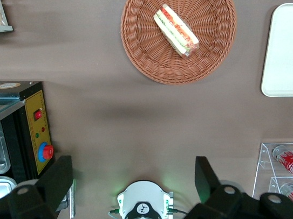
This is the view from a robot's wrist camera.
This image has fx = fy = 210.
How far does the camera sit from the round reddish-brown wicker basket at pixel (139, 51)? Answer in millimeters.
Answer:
576 millimeters
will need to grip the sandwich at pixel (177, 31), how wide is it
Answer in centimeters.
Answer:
5.5 centimeters
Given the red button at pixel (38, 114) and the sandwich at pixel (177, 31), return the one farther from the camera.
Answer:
The red button
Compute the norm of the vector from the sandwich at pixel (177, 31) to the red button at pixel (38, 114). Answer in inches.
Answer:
17.8 inches
